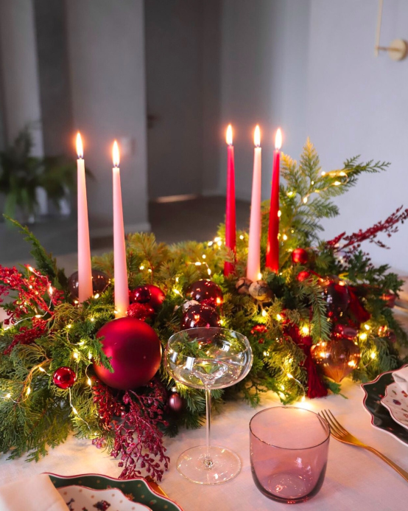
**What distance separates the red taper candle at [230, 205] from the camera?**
1.100m

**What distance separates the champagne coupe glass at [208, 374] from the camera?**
0.872m

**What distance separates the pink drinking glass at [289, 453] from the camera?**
0.803m

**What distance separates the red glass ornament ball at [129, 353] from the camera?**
0.909m

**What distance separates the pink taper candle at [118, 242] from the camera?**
0.965m

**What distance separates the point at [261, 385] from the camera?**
1.007m

